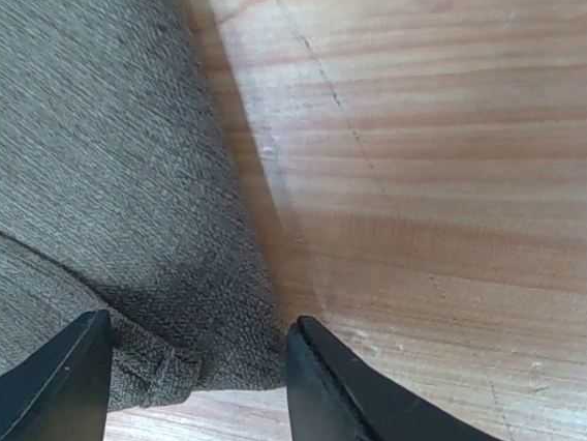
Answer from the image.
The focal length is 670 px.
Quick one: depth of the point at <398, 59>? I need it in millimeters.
Approx. 142 millimeters

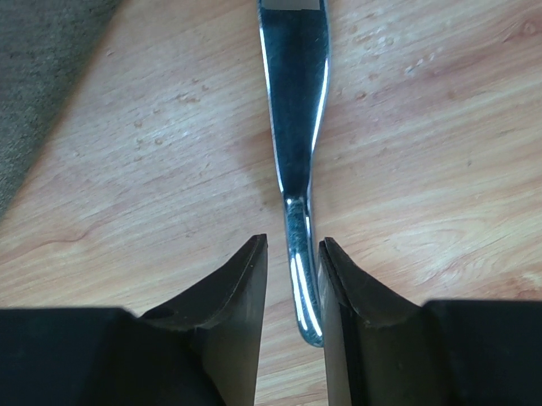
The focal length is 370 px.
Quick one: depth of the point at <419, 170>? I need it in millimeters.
Approx. 148 millimeters

